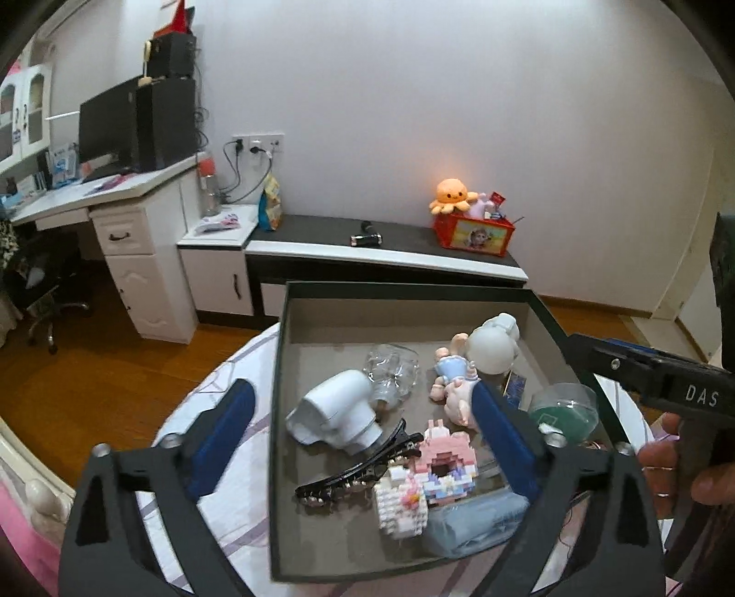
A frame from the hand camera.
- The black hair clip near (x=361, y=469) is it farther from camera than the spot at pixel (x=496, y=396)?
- Yes.
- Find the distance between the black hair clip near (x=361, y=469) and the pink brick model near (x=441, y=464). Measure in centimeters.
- 5.6 centimeters.
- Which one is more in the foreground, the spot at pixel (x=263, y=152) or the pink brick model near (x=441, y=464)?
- The pink brick model near (x=441, y=464).
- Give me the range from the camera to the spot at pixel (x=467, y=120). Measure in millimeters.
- 1000 millimeters.
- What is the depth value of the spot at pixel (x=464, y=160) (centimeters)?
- 112.0 centimeters.
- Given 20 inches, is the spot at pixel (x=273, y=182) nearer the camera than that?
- No.
